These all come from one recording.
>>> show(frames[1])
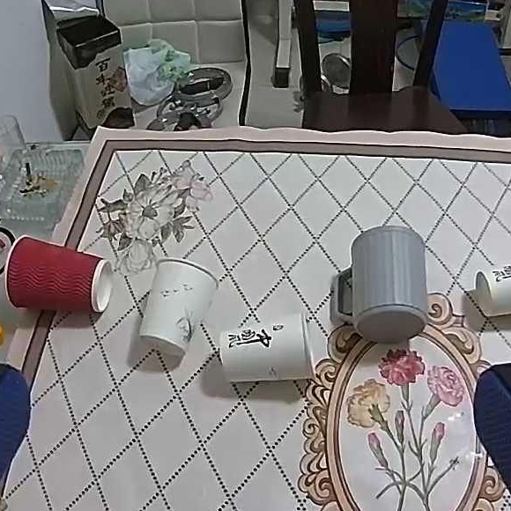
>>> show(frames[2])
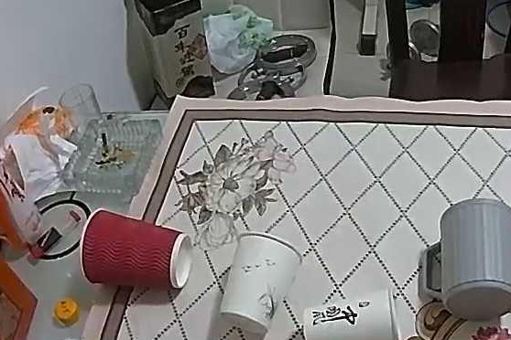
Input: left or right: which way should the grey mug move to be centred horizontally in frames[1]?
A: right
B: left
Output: B
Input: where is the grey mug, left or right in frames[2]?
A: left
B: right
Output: B
